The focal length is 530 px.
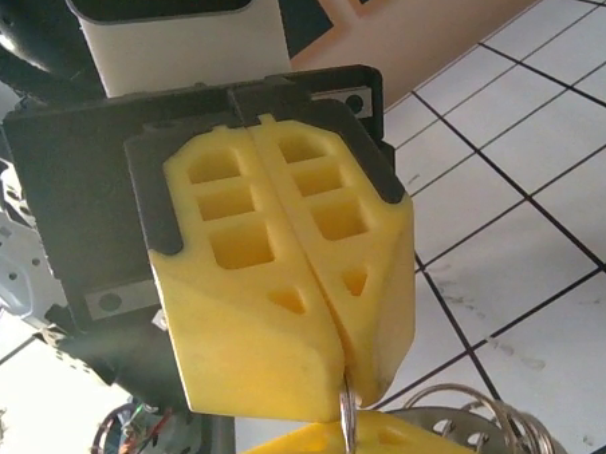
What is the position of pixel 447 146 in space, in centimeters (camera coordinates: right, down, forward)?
(14.6, -8.1, 53.1)

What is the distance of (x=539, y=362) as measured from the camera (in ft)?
0.996

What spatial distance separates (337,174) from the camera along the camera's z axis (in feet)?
0.360

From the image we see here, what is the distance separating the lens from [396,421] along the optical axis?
3.29 inches

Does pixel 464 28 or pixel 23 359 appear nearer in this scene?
pixel 464 28

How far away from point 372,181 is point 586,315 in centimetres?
26.3

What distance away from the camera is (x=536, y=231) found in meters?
0.377

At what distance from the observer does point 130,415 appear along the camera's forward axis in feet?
1.733

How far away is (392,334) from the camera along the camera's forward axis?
0.089 m

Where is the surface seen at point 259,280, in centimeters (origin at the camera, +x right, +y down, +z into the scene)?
(-0.7, 0.9, 8.7)

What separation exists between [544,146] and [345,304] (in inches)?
16.33

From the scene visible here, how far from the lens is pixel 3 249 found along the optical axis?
15.76 inches

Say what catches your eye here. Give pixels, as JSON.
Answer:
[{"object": "keyring", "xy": [346, 411]}]

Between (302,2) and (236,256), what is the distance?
0.625 meters

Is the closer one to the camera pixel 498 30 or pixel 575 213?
pixel 575 213

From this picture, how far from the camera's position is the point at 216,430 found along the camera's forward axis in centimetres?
42.8

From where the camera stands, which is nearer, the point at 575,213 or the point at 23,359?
the point at 575,213

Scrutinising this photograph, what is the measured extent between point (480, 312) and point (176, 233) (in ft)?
1.007
